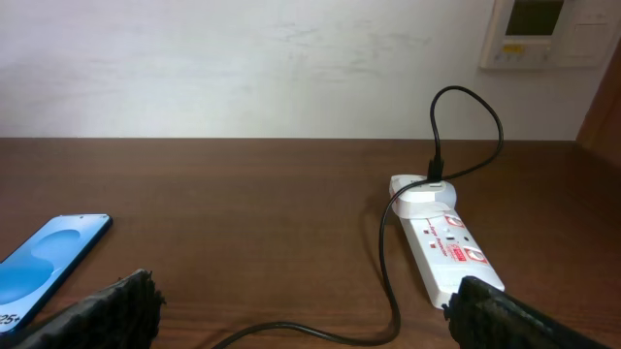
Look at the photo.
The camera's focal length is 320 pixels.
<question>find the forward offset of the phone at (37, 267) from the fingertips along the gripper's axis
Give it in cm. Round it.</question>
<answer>about 17 centimeters</answer>
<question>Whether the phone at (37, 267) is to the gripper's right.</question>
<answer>no</answer>
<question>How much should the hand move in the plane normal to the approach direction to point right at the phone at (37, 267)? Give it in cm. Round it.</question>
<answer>27 centimeters to the left, 15 centimeters down</answer>
